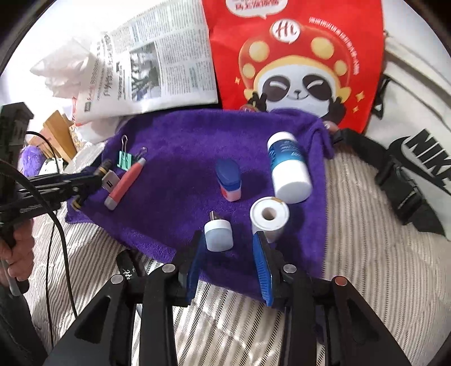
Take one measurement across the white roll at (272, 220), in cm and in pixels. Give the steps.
Real size ≈ 2.9 cm
Endpoints: (250, 209), (284, 226)
Size in the image = √((284 − 250)² + (226 − 209)²) = 38 px
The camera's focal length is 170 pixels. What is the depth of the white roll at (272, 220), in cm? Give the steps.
Distance from the camera = focal length × real size / size in the image = 170 × 2.9 / 38 = 13.0 cm
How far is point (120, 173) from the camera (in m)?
0.23
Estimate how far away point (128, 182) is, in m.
0.20
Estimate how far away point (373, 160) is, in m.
0.17
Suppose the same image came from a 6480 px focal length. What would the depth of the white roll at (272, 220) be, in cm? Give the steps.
Distance from the camera = focal length × real size / size in the image = 6480 × 2.9 / 38 = 494.5 cm
